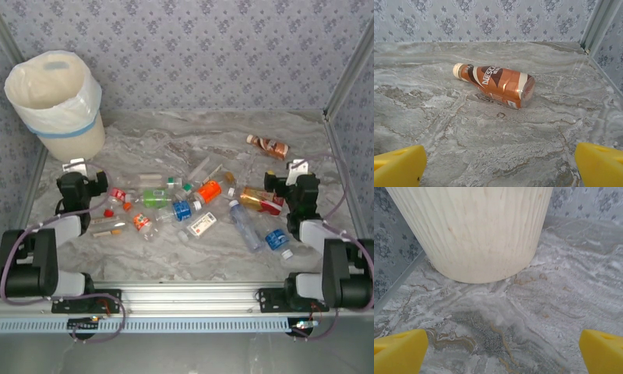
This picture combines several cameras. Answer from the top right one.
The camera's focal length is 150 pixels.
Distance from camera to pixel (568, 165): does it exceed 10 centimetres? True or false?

true

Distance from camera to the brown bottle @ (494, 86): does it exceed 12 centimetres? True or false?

true

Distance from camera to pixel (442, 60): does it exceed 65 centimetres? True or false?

false

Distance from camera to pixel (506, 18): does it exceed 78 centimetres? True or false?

false

